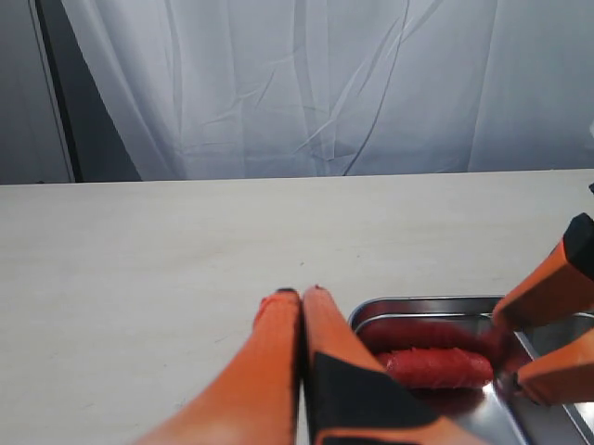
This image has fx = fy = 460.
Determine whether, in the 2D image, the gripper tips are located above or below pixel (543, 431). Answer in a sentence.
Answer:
The gripper tips appear above pixel (543, 431) in the 2D image.
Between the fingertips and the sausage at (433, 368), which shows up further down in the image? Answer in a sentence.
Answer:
The sausage at (433, 368) is further down in the image.
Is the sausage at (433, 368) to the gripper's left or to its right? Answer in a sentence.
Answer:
In this image, the sausage at (433, 368) sits on the gripper's right.
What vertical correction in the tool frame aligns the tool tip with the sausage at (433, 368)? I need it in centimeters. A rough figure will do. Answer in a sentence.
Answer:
The up/down offset of the sausage at (433, 368) from the tool axis, in the gripper's own frame, is 15 centimeters down.
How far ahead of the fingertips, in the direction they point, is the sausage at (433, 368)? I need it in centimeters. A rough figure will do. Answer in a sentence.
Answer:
In the gripper's forward direction, the gap from the tips to the sausage at (433, 368) measures 16 centimeters.
